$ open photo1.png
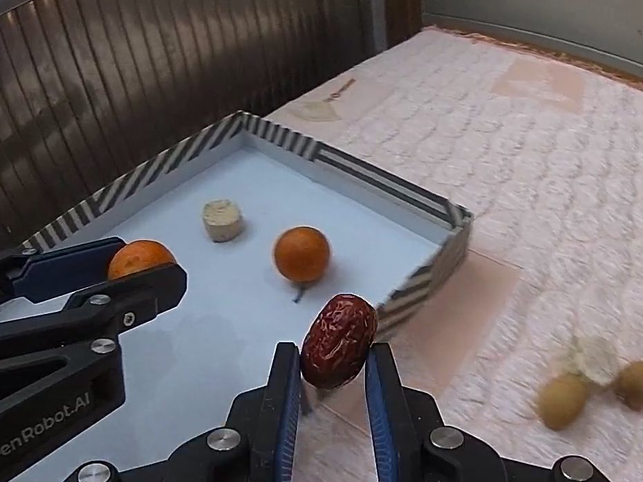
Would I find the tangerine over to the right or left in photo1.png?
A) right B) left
B
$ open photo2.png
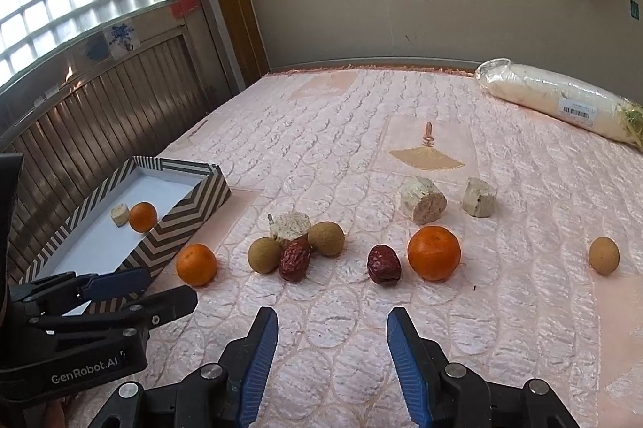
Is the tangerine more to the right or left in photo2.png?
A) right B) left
A
